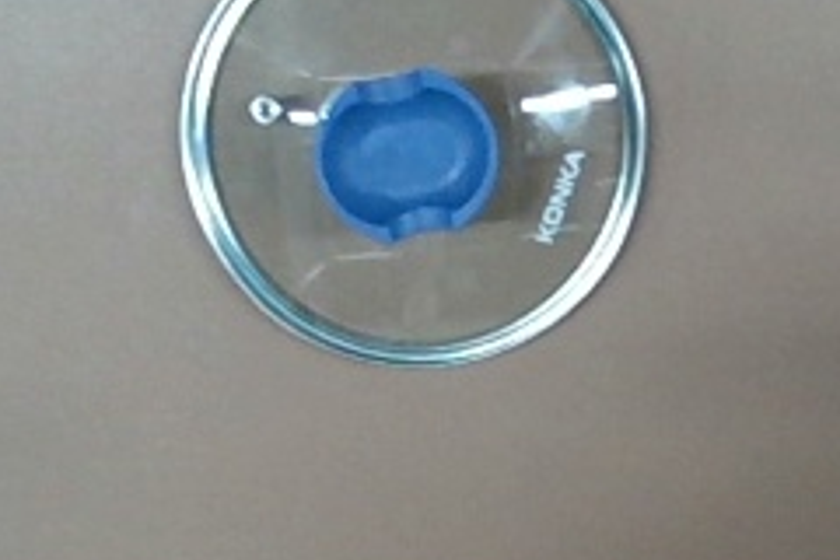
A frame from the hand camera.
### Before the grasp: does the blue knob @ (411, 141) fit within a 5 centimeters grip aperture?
no

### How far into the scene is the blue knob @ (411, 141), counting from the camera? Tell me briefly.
The distance between the lens and the blue knob @ (411, 141) is 46.2 centimeters.

